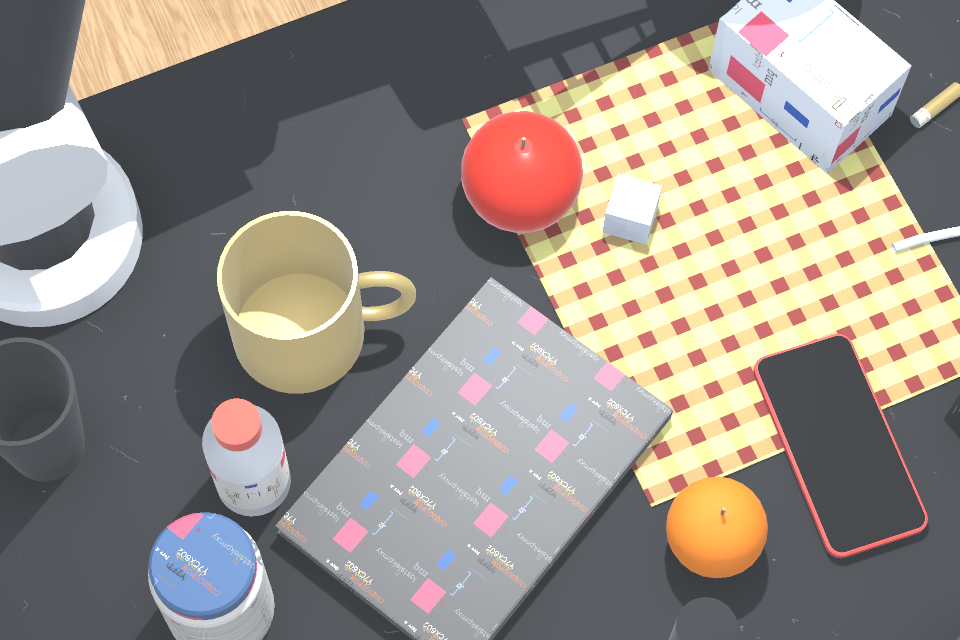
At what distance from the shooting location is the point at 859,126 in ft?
4.638

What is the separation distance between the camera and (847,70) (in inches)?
54.97

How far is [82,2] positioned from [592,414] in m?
0.436

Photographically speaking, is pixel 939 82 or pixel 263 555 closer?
pixel 263 555

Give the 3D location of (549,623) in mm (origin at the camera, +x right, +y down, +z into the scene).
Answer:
(45, 196, 1321)

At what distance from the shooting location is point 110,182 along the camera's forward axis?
55.22 inches

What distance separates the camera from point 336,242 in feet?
4.380

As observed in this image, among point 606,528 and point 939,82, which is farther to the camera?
point 939,82

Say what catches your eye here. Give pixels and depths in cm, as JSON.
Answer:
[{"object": "cup", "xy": [36, 408], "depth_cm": 136.3}, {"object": "mug", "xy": [298, 296], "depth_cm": 140.4}]

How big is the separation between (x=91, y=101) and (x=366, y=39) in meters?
0.203

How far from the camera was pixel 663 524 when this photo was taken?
53.07 inches

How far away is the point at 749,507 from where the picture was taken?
129.5 centimetres

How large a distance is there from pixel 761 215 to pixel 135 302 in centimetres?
44.0

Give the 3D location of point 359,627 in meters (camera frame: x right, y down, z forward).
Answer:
(-0.078, 0.199, 1.319)

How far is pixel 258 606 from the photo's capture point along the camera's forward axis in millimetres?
1254

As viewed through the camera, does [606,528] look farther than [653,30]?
No

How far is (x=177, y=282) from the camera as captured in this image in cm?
141.2

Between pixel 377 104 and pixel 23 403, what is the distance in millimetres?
331
